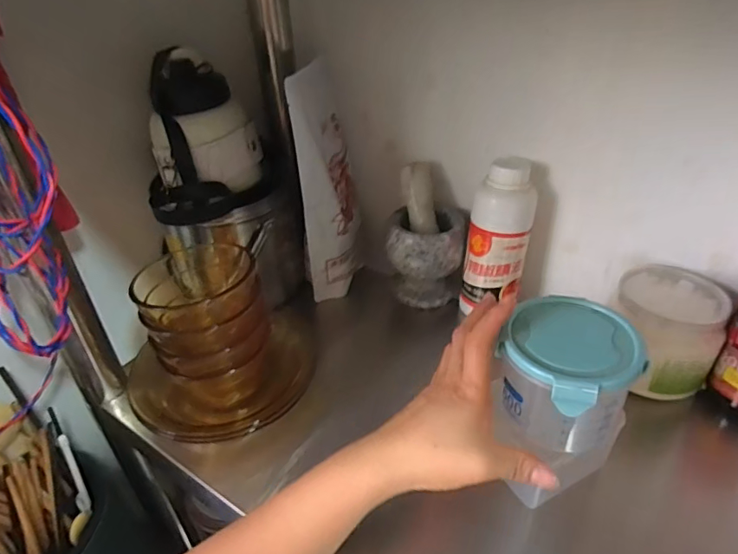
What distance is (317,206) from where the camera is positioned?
0.566m

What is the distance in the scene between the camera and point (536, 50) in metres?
0.500

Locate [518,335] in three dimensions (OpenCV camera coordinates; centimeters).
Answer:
(11.3, 4.5, 37.5)

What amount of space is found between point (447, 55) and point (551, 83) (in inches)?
4.72

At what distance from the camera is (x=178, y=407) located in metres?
0.514

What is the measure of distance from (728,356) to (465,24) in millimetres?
425

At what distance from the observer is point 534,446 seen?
400 mm

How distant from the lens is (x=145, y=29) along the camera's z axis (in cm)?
57.1

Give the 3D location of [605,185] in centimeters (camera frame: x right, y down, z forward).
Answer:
(25.0, -9.7, 51.9)

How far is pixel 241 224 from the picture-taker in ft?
1.861

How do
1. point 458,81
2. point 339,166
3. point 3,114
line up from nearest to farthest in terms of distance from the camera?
point 3,114, point 458,81, point 339,166

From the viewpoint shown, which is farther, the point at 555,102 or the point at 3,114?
the point at 555,102

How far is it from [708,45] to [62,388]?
0.775 meters

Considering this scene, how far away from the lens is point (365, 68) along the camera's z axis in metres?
0.616

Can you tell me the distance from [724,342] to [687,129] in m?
0.205

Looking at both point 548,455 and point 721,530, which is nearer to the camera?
point 548,455

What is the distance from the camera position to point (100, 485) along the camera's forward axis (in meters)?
0.514

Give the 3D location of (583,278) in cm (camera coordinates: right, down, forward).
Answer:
(25.2, 0.2, 58.1)

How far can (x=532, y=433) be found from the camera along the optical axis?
0.401 meters

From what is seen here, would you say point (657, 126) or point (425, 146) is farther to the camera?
point (425, 146)

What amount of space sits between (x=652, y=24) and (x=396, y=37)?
0.873 ft

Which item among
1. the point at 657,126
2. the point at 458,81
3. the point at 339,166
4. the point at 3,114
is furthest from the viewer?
the point at 339,166

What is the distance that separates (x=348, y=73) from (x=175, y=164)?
25.9 cm
